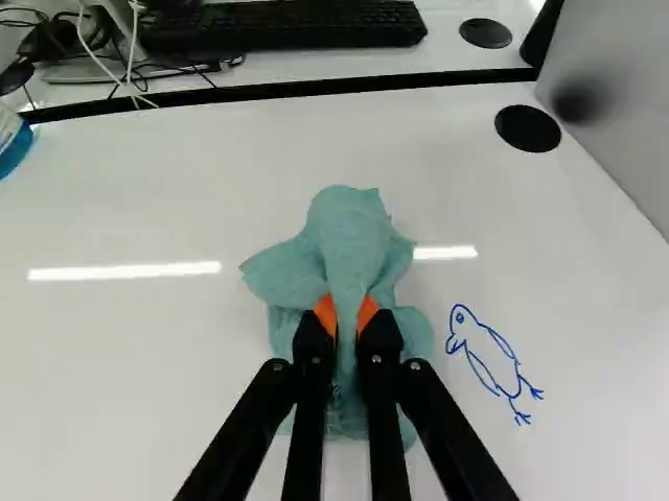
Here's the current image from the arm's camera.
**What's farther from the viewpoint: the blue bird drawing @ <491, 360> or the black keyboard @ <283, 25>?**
black keyboard

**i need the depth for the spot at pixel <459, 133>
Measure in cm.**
34.0

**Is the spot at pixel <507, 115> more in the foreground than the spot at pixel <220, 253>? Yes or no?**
No

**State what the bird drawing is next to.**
The bird drawing is next to the crumpled teal cloth, on its right.

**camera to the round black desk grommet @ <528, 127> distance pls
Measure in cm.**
34.1

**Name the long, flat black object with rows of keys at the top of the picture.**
It is a computer keyboard.

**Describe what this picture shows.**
A black gripper with orange tips is holding a crumpled teal cloth over a shiny white desk that has a blue line drawing of a bird on it, with a black keyboard and cables at the back.

